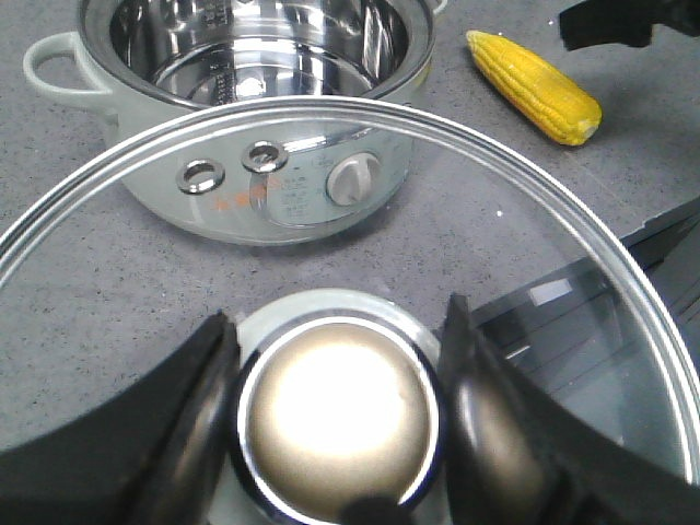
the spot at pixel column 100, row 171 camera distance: 17.0 centimeters
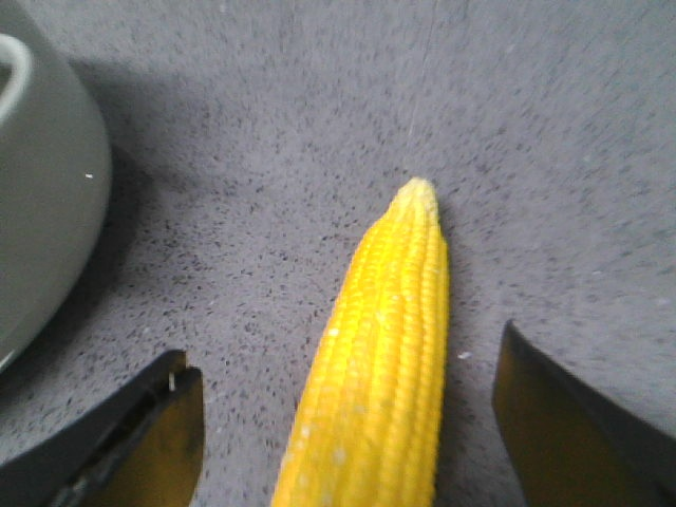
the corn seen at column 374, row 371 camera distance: 17.9 centimeters
